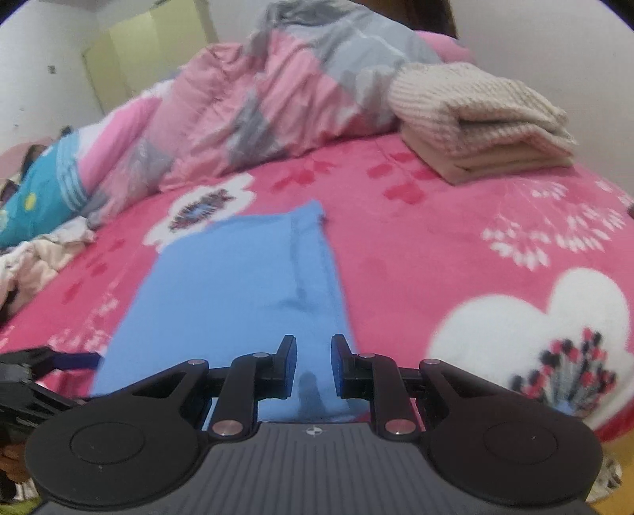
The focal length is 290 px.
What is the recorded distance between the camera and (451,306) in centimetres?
21.2

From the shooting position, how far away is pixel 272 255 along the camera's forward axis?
0.30m

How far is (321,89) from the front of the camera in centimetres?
55.1

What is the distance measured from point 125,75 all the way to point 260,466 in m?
2.65

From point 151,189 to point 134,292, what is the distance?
0.48 meters

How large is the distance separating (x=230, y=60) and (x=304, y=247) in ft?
2.33

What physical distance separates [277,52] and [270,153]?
0.30 meters

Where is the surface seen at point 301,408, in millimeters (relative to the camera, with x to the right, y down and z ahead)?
(-9, 83, 169)

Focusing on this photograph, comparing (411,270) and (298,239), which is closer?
(411,270)

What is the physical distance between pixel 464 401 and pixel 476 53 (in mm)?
1897

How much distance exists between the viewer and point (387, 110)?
0.55 metres

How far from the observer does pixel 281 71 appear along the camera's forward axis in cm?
56.8

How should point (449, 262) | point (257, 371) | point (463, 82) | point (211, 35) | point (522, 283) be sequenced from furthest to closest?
point (211, 35) → point (463, 82) → point (449, 262) → point (522, 283) → point (257, 371)

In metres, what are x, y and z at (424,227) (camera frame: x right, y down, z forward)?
(0.115, -0.046, 0.301)

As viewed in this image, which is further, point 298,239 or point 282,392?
point 298,239

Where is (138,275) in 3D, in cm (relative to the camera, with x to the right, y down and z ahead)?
(-26.8, 0.6, 39.6)

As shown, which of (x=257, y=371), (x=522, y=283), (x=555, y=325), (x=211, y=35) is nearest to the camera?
(x=257, y=371)

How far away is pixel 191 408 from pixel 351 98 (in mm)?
630

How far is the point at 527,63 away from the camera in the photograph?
2.774 feet

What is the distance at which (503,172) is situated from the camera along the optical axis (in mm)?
342

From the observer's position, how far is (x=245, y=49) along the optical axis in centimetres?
61.6

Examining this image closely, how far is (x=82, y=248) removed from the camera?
61.2 centimetres

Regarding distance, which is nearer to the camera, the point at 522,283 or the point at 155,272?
the point at 522,283
